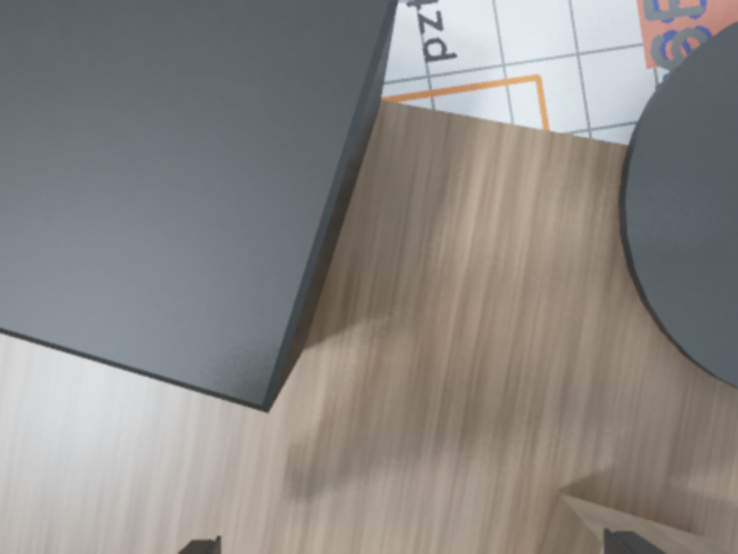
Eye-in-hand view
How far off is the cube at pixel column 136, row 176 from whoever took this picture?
3.2 in
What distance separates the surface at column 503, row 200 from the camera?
5.6 in
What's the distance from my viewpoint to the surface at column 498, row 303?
5.6 in
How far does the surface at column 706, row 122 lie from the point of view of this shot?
5.5 in
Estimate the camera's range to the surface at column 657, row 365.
5.7 in
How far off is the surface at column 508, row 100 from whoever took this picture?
5.6 in
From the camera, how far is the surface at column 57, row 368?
5.5 in
